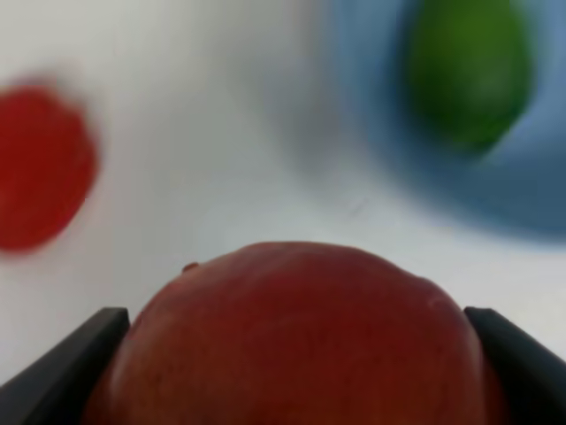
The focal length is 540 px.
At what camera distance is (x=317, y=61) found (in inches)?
10.55

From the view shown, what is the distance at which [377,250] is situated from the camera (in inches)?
10.33

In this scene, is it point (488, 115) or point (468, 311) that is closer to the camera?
point (468, 311)

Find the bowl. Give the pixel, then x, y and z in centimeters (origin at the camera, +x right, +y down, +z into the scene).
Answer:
(429,173), at (7.1, -2.0, 26.6)

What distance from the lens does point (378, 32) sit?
0.27 metres

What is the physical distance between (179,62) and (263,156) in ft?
0.20

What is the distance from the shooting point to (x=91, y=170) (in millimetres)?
258

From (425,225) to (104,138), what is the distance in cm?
16.1

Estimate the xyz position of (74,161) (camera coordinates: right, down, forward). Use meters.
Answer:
(-0.100, -0.024, 0.258)

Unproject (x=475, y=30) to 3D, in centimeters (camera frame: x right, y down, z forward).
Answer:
(9.3, -8.9, 26.5)

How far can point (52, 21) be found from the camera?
0.873 feet

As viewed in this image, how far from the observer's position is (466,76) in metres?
0.27

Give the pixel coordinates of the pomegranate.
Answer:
[296,336]

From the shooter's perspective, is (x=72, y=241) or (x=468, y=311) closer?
(x=468, y=311)

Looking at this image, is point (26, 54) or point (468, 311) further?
point (26, 54)

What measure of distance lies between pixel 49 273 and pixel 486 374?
8.25 inches

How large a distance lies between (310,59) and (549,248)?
5.89 inches

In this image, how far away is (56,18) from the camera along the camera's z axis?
0.27 meters

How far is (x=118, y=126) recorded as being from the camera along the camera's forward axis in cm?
26.1
